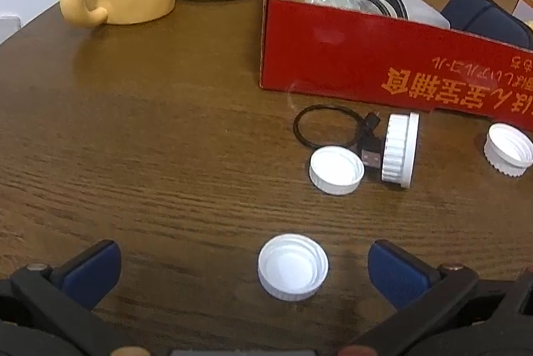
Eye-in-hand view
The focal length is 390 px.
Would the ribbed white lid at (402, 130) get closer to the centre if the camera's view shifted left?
no
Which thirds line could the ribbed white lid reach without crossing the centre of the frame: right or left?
right
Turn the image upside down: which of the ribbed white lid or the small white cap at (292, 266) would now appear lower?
the ribbed white lid
